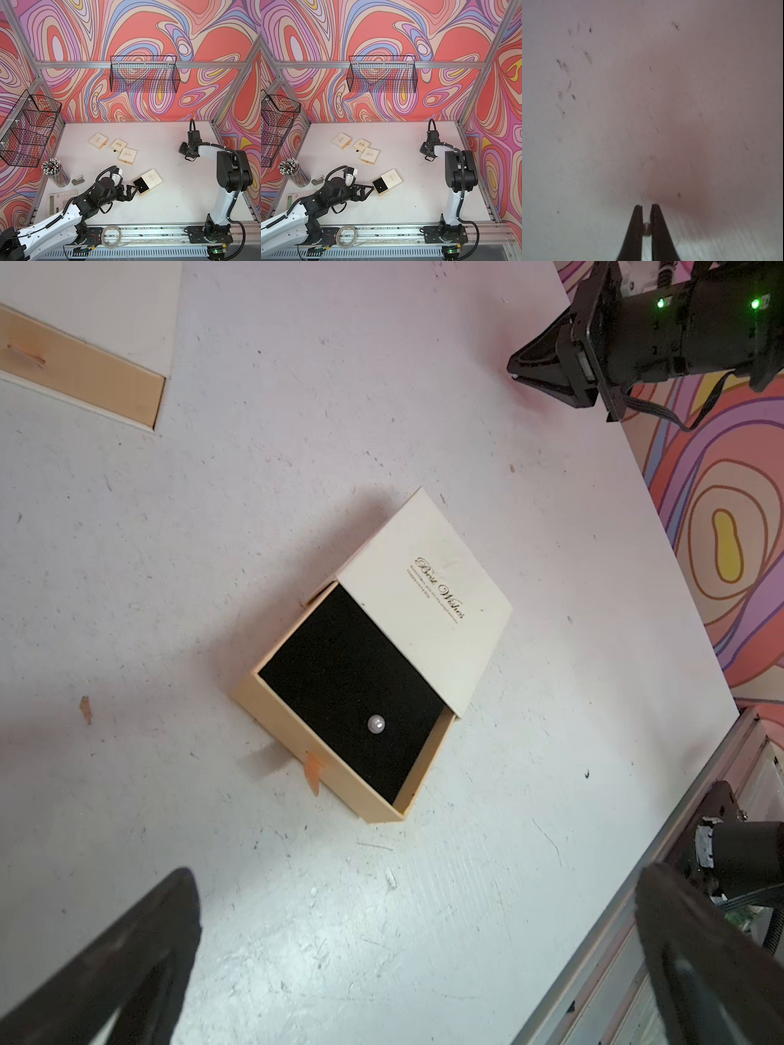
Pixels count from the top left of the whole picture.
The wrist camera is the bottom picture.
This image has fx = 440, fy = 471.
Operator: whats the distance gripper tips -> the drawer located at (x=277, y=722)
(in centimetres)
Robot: Around 10.8cm to the drawer located at (x=277, y=722).
